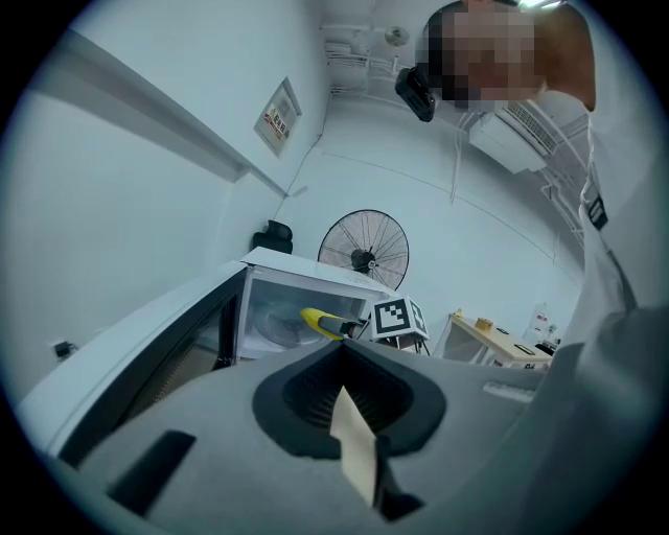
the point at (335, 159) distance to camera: 1619 mm
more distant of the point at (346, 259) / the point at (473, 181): the point at (473, 181)
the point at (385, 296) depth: 409 mm
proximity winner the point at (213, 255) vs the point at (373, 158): the point at (213, 255)
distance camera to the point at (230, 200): 996 mm
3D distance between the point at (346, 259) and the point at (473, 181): 1965 mm
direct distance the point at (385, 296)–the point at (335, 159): 1780 mm
